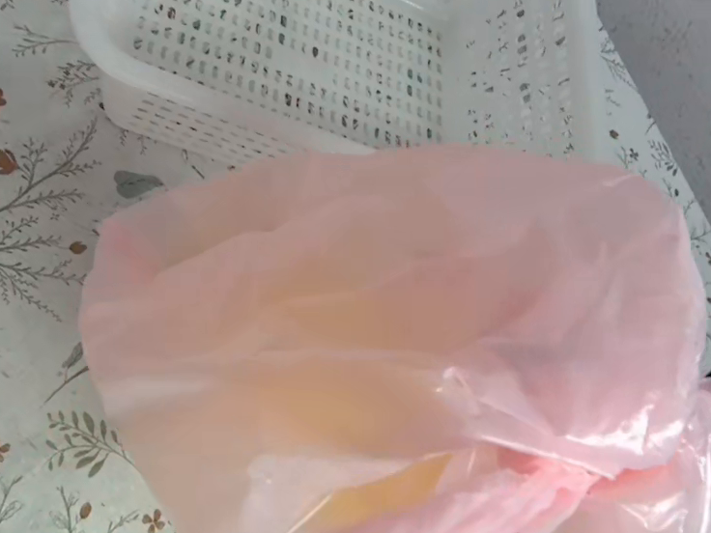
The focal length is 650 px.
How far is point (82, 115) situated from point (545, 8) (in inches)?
13.62

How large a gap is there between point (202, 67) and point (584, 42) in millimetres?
267

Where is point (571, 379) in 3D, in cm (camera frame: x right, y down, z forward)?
(3.9, 2.1, 13.7)

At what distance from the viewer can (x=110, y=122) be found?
0.390m

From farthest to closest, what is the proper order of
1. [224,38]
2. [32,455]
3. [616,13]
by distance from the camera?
[616,13] → [224,38] → [32,455]

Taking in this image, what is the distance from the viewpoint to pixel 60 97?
377 millimetres

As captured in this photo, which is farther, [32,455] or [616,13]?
[616,13]

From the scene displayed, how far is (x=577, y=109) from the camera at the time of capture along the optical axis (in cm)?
47.7

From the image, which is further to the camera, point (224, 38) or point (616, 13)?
point (616, 13)

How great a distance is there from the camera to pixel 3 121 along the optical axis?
13.93 inches

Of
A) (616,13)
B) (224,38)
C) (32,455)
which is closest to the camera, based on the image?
(32,455)

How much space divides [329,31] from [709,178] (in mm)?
455

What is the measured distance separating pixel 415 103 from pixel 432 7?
9.2 centimetres

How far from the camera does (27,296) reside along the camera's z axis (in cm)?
33.4

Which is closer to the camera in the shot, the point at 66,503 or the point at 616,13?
the point at 66,503

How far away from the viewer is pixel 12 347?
0.322 metres

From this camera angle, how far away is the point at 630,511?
142 mm

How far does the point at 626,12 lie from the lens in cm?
76.3

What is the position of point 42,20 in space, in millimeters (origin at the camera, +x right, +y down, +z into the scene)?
(-200, -148, 384)

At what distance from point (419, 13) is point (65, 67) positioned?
11.92 inches

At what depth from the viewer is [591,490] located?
13.7 cm

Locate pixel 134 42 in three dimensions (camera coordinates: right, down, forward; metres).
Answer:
(-0.148, -0.140, 0.411)
